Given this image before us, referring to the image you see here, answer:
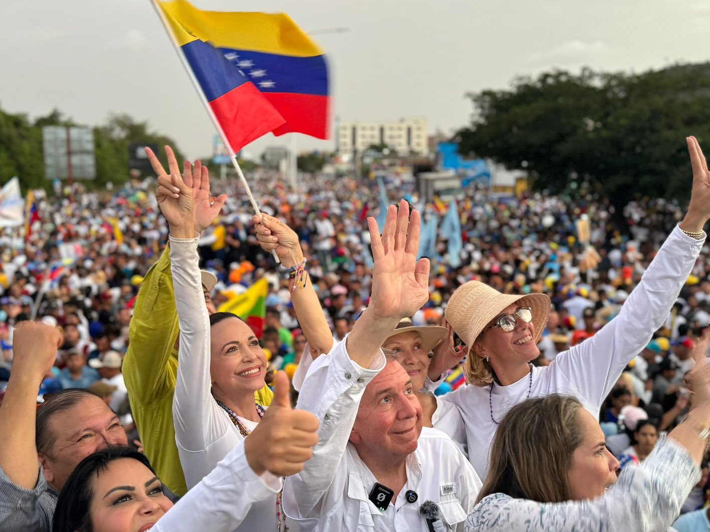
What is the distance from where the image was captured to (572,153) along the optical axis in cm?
2857

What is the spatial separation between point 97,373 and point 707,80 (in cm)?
2724

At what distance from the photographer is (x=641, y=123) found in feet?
88.5

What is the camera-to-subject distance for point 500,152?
3191cm

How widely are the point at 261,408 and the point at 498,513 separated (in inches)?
51.5

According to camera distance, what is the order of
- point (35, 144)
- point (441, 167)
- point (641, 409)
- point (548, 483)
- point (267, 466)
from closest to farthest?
point (267, 466) → point (548, 483) → point (641, 409) → point (35, 144) → point (441, 167)

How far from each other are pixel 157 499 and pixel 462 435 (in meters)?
1.52

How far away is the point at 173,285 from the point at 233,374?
44cm

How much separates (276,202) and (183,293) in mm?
30814

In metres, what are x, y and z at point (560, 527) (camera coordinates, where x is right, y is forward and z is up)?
(0.45, 1.74, -0.57)

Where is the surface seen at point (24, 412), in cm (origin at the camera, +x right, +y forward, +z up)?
(-85, 202, -38)

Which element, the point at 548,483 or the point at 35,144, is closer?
the point at 548,483

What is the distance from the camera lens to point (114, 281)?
1578cm

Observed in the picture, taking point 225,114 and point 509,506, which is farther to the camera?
point 225,114

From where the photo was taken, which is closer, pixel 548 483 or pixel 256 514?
pixel 548 483

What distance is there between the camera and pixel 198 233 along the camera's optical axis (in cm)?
268

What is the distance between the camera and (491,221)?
31533mm

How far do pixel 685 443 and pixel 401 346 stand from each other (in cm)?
169

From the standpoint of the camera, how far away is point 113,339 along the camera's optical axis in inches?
366

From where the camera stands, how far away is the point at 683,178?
2600 centimetres

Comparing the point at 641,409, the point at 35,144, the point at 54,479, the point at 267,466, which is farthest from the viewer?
the point at 35,144

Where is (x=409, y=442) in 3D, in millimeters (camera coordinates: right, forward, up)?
(156, 2255, -503)

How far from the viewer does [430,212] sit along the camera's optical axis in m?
20.4
